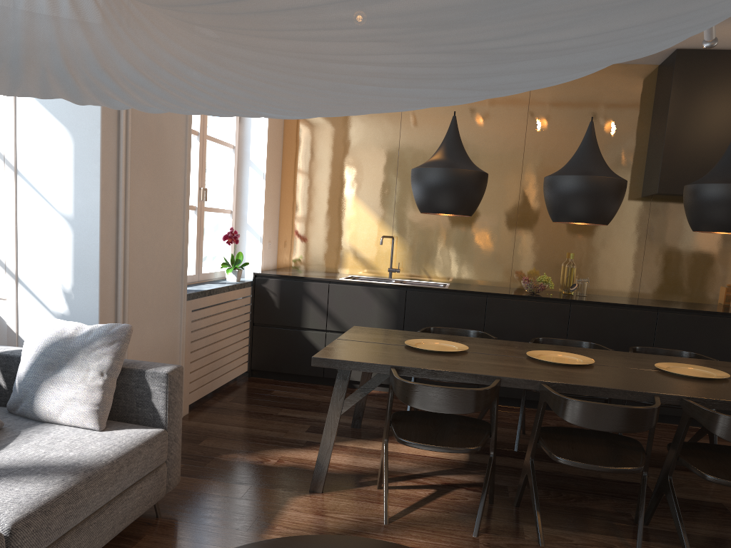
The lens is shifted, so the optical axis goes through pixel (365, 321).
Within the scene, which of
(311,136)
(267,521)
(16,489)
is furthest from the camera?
(311,136)

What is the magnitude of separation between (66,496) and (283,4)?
79.0 inches

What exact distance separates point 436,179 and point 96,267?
174cm

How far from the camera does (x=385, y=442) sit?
9.98 feet

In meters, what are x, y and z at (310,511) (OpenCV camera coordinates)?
(-0.25, 0.88, 2.91)

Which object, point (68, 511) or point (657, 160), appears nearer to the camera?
point (68, 511)

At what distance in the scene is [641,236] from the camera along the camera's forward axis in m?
5.31

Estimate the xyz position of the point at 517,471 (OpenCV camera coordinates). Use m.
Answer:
(0.87, 0.86, 3.60)

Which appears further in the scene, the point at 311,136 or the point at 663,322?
the point at 311,136

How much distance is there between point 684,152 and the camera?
15.5 feet

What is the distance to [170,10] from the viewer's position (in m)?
0.49

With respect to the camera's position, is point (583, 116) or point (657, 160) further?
point (583, 116)

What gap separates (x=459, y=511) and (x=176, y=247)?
2266 millimetres

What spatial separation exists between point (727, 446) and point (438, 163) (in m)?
1.95

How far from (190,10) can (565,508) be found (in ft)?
10.3

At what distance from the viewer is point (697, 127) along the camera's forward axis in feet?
15.4

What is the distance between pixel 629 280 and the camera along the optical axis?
5373mm

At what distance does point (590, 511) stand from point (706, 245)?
123 inches

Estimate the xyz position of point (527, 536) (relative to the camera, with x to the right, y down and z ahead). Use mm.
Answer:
(722, 959, 2819)

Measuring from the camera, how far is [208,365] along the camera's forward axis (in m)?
4.50

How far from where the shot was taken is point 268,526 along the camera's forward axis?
8.97ft

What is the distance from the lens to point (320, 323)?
5155 mm

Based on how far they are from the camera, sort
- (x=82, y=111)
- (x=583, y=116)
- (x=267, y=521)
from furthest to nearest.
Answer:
(x=583, y=116) > (x=82, y=111) > (x=267, y=521)
